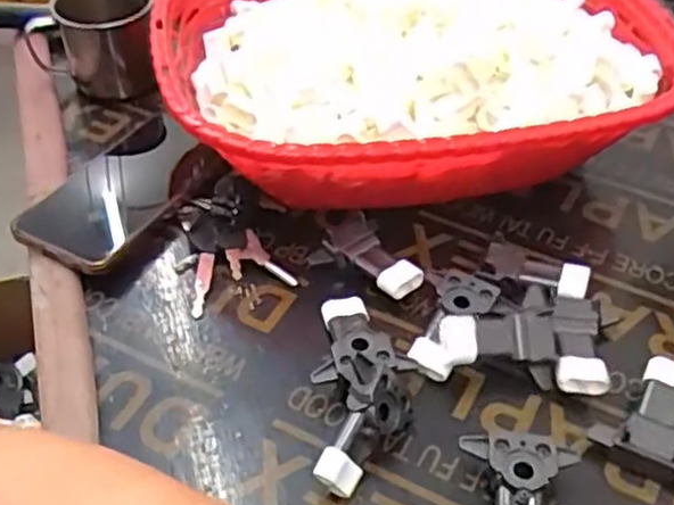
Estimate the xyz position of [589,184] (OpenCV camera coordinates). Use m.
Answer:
(0.182, -0.048, 0.577)

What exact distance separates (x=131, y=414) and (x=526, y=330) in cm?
22.6

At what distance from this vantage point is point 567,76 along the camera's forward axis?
1.680ft

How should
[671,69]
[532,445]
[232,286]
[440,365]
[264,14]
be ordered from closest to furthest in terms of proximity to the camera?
[532,445]
[440,365]
[232,286]
[671,69]
[264,14]

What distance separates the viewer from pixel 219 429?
413 millimetres

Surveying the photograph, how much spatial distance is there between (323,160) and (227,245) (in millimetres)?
92

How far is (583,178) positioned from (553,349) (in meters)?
0.20

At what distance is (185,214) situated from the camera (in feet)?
1.71

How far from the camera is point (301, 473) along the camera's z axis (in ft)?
1.29

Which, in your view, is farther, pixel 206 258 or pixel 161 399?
pixel 206 258

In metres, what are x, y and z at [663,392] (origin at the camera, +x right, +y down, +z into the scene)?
(0.175, 0.076, 0.421)

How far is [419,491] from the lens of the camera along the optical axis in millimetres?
394

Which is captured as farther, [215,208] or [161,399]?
[215,208]

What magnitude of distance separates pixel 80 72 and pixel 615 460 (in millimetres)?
502

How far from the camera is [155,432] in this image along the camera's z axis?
16.11 inches

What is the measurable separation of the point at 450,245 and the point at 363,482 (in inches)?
7.42

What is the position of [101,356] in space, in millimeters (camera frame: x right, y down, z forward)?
(-139, 61, 447)

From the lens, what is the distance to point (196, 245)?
0.50 m

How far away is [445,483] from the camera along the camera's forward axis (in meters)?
0.40

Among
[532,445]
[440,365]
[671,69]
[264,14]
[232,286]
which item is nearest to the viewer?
[532,445]

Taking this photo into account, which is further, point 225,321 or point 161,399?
point 225,321

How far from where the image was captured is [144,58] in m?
0.63

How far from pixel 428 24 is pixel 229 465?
32.6cm
